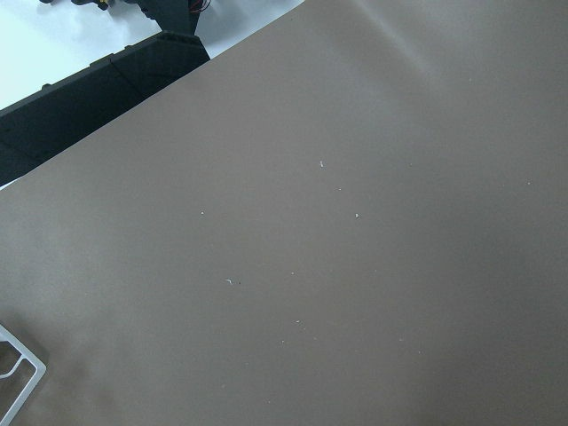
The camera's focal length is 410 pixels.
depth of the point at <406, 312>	40.7 centimetres
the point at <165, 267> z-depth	46.2 centimetres
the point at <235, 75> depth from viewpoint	51.6 centimetres
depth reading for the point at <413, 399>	38.5 centimetres
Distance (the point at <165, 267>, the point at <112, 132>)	19.4 centimetres
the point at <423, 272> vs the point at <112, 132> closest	the point at <423, 272>
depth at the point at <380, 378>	39.5 centimetres
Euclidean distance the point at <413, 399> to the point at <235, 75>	41.3 centimetres
